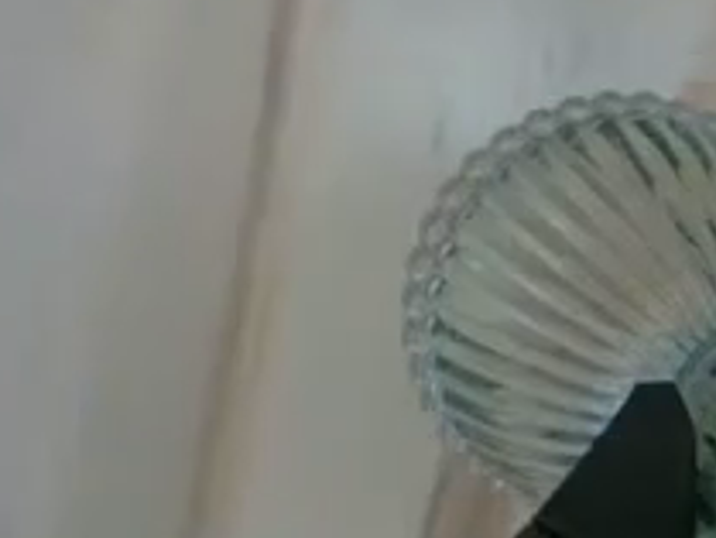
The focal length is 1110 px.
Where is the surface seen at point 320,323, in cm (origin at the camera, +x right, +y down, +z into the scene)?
(-0.8, 1.3, 28.6)

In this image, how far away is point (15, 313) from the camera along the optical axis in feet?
0.926

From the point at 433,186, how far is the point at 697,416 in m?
0.195

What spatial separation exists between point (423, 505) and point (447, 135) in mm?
95

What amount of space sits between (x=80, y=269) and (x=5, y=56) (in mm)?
51

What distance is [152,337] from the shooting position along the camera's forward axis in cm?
28.4

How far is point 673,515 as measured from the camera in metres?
0.074

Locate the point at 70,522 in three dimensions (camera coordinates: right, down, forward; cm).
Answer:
(-6.5, 6.0, 28.6)

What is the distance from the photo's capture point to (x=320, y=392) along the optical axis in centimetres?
28.7

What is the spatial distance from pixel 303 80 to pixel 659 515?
21.9 centimetres

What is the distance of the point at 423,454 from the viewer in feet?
0.948

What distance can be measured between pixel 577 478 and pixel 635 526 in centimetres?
1.0

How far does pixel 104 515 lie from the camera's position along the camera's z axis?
286 mm

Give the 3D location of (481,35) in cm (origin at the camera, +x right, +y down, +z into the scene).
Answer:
(3.2, -5.9, 28.2)

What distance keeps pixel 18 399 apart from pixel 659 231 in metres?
0.195

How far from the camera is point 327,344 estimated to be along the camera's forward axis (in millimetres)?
286

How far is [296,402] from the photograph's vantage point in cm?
28.7

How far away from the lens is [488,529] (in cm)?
29.1
